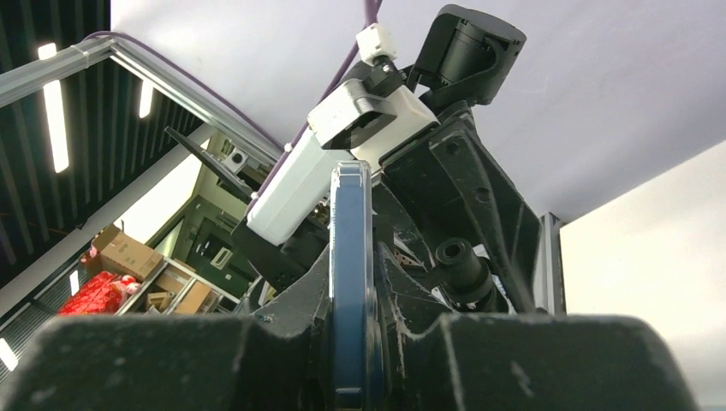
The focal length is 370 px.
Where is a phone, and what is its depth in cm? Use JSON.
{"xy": [351, 257], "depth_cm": 9.6}
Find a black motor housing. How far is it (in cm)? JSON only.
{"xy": [469, 47], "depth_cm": 25.6}
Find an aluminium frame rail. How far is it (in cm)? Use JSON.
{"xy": [128, 60], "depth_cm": 77.2}
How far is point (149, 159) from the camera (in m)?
3.939
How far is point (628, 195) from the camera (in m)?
0.563
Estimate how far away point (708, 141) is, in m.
0.537
